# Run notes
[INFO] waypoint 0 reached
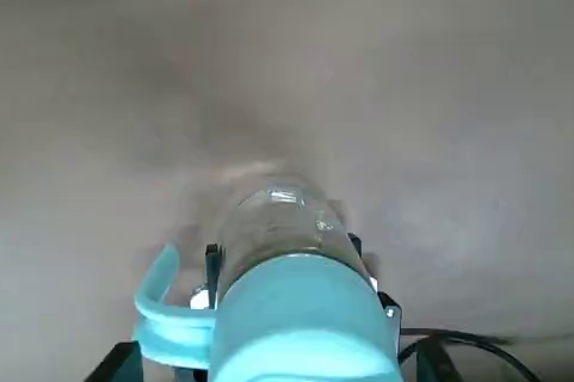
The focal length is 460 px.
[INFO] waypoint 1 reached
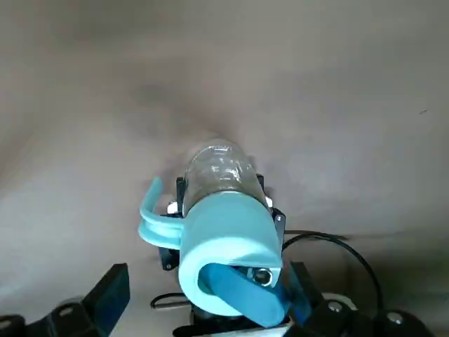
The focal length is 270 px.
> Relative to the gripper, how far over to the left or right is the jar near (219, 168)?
Measured sideways from the fingers, the position of the jar near (219, 168) is 0.3 centimeters right.
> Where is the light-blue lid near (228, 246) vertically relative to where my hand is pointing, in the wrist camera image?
In the gripper frame, the vertical correction needed to align with the light-blue lid near (228, 246) is 2.0 centimeters up.
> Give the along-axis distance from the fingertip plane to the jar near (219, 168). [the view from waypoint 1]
The fingertips would draw level with the jar near (219, 168) after a forward move of 7.8 centimeters.
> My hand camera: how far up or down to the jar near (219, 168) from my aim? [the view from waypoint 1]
To line the gripper up with the jar near (219, 168) in its own frame, it must move 4.7 centimeters up.
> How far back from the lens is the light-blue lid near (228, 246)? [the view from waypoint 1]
From where the picture was taken, the light-blue lid near (228, 246) is about 13.2 centimeters away.
